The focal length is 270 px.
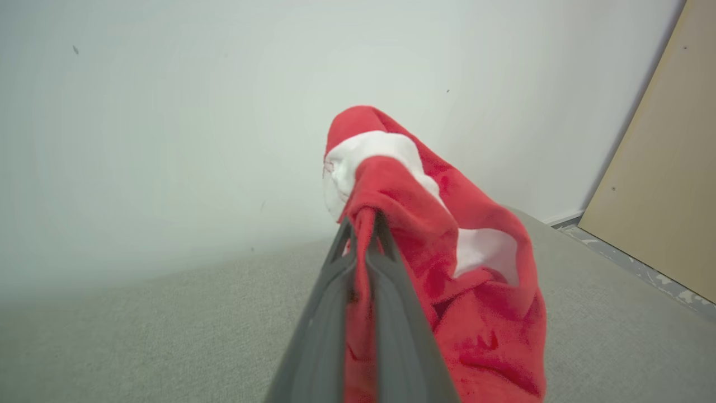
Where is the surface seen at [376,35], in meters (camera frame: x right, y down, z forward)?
(0.030, -0.291, 0.436)

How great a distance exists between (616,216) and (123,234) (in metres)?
1.44

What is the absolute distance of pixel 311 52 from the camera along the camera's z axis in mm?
405

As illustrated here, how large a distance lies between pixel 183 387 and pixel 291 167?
34.4cm

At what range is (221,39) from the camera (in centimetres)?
34.9

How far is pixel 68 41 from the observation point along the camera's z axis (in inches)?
11.18

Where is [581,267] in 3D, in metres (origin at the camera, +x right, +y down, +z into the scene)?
(0.358, 0.086, 0.423)

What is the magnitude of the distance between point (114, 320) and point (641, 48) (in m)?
1.37

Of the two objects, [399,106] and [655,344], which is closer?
[655,344]

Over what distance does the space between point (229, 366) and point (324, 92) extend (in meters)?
0.40

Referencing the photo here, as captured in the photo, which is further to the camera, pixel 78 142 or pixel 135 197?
pixel 135 197

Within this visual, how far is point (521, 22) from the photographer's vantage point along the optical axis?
0.54 meters

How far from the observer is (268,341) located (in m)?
0.25

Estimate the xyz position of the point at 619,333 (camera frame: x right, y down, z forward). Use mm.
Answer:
(318, 145, 313)

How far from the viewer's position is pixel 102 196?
1.203ft

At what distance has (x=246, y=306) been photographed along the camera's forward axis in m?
0.29

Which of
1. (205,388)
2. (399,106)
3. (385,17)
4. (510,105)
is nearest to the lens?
(205,388)

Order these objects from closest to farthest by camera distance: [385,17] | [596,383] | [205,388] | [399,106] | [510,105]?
[205,388]
[596,383]
[385,17]
[399,106]
[510,105]

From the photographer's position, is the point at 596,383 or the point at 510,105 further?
the point at 510,105

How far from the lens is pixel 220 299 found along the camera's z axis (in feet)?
0.97

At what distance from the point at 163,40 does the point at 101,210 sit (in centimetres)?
24.9

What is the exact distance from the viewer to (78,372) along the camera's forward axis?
0.685ft

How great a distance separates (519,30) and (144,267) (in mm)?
845
